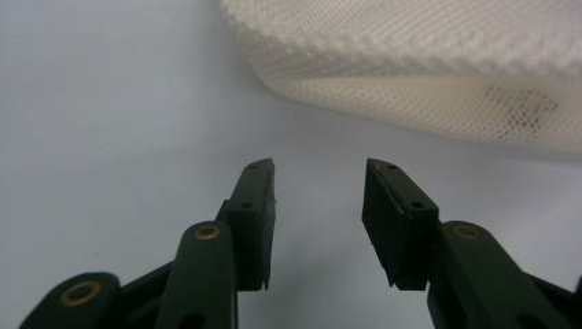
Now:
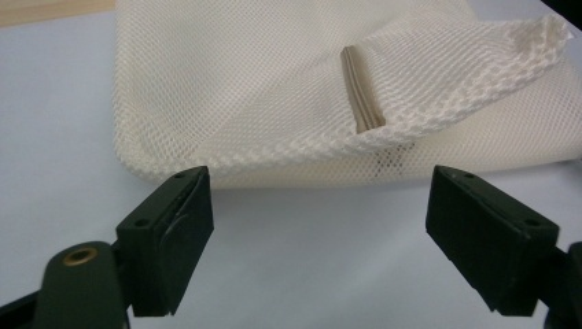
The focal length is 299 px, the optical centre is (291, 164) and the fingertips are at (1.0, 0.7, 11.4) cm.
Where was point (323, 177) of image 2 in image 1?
[440, 119]
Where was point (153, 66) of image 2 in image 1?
out of view
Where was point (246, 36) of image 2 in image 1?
out of view
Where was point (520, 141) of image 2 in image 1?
out of view
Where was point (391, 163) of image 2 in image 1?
[528, 123]
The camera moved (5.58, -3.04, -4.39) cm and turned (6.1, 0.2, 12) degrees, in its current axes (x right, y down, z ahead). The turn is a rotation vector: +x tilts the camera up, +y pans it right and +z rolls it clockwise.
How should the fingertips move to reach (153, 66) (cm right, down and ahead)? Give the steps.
Same point in image 1: out of view, so can't triangulate
Depth ≈ 20.9 cm
Right of the camera = (x - centre x) * depth / focal length = (153 - 291) * 20.9 / 299 = -9.6 cm
Down from the camera = (y - centre y) * depth / focal length = (66 - 164) * 20.9 / 299 = -6.9 cm
From the fingertips = (right, down, depth) - fingertips = (-9.6, -6.9, 20.9) - (1.0, 0.7, 11.4) = (-10.6, -7.6, 9.5) cm
Between the fingers? no
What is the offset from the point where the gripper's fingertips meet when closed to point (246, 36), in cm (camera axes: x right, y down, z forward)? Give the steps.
Same point in image 1: out of view, so can't triangulate
Depth ≈ 26.5 cm
Right of the camera ≈ -4.0 cm
Down from the camera ≈ -11.5 cm
From the fingertips = (right, down, depth) - fingertips = (-4.0, -11.5, 26.5) - (1.0, 0.7, 11.4) = (-5.0, -12.2, 15.1) cm
Between the fingers? no
